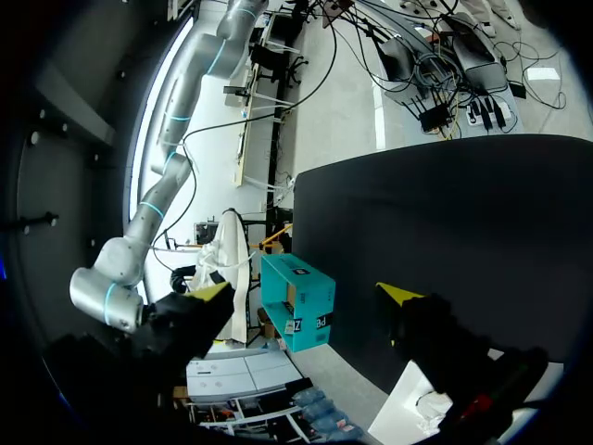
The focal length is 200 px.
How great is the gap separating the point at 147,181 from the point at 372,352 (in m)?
3.486

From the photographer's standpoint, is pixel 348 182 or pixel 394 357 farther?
pixel 348 182

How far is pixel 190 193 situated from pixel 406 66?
3.196m

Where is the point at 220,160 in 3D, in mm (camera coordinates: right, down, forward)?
(-1364, -962, 2992)

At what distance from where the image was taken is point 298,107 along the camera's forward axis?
273.2cm

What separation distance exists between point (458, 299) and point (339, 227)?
438 millimetres

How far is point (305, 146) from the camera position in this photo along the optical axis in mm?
2523

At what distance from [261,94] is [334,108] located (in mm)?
2040

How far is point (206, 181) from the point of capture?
9.556 ft

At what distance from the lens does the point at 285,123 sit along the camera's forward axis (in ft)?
10.357

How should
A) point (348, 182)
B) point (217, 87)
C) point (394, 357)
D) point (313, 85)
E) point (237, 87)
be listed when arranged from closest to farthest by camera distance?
point (394, 357)
point (348, 182)
point (313, 85)
point (237, 87)
point (217, 87)

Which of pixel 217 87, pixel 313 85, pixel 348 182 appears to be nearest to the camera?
pixel 348 182

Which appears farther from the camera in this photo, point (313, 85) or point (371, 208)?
point (313, 85)

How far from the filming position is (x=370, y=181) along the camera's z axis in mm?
519

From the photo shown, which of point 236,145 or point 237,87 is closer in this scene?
point 237,87

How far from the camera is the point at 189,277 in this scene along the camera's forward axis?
2.348 m

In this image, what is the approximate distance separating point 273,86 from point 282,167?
5.830 ft

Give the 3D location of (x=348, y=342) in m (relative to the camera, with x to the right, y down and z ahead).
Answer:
(0.165, 0.429, 0.559)

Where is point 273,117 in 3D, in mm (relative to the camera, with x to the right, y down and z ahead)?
(-520, -1924, 3357)

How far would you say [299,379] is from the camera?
7.395 ft

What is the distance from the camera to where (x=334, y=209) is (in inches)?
26.54

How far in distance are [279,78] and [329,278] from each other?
339.8 centimetres

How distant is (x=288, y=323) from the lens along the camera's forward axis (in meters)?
0.791
